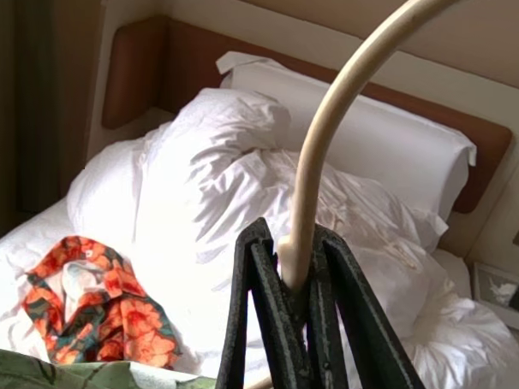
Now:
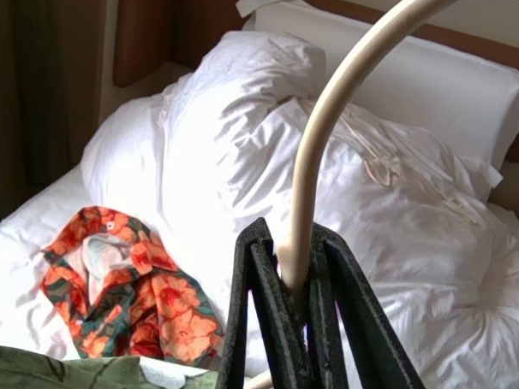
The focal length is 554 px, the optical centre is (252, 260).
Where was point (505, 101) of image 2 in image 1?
[449, 160]
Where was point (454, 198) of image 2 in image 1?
[395, 244]
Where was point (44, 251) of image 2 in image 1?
[27, 274]
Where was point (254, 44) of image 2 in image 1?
[225, 101]
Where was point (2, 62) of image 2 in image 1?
[3, 98]
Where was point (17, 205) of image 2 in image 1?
[7, 230]
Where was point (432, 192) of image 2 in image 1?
[375, 238]
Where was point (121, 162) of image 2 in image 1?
[102, 198]
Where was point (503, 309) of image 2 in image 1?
[433, 344]
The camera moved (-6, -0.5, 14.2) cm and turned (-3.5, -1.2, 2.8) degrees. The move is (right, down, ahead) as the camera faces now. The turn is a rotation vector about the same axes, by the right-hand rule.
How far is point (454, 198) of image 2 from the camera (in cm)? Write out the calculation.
Same point in image 1: (395, 244)
Lens distortion: small
Without the rotation = (395, 244) rotated by (3.5, 1.2, -2.8) degrees = (406, 203)
Parallax in x = 406 − 454 = -48 px
Pixels from centre = 406 − 252 = 154 px
Depth = (focal length × move right − pixels from centre × move ahead) / parallax = (554 × (-6) − 154 × 14.2) / (-48) = (-3324 − 2186.8) / (-48) = -5510.8 / (-48) = 114.8 cm
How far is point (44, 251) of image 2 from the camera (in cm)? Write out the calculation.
Same point in image 1: (27, 274)
Lens distortion: small
Without the rotation = (27, 274) rotated by (3.5, 1.2, -2.8) degrees = (41, 251)
Parallax in x = 41 − 44 = -3 px, too small to triangulate
Depth by eye ≈ 115.2 cm
